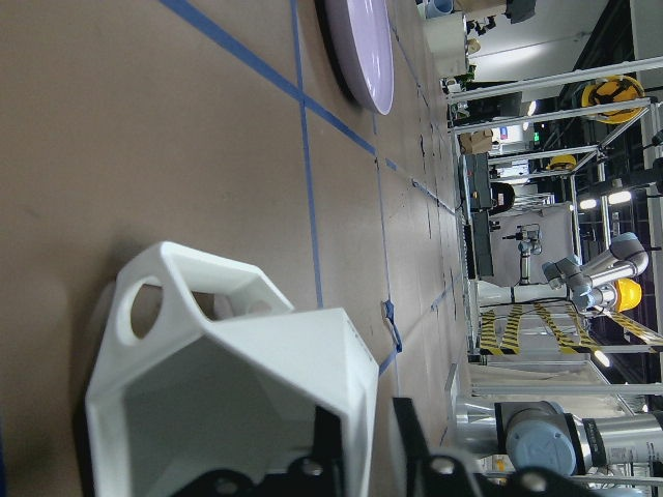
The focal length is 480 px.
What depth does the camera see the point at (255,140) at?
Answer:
about 26.5 cm
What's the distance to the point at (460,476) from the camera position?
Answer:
about 10.9 cm
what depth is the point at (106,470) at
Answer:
about 13.6 cm
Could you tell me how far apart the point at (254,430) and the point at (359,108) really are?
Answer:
about 39.7 cm
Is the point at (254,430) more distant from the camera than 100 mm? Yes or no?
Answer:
yes
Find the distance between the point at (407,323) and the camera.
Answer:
about 67.8 cm
